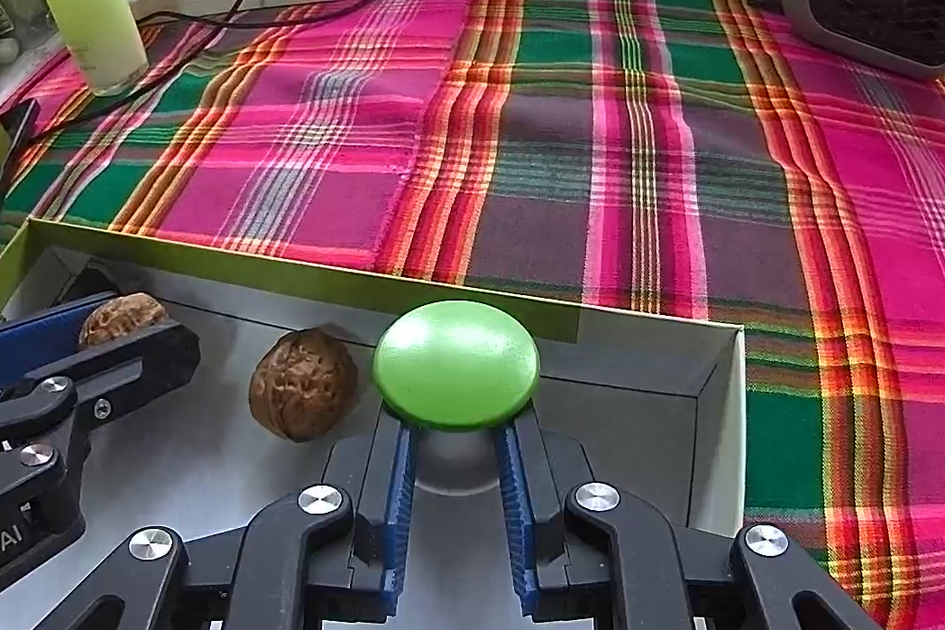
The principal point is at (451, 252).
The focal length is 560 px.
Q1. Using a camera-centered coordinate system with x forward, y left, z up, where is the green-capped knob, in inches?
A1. (4.2, 0.0, -0.9)

